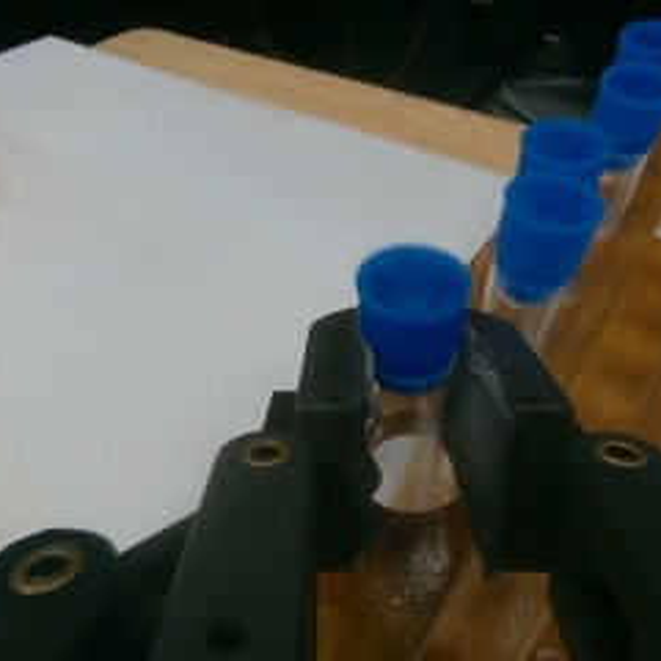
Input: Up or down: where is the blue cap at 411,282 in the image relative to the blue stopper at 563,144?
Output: down
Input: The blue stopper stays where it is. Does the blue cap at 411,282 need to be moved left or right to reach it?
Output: right
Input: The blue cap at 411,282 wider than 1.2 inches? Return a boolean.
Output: false
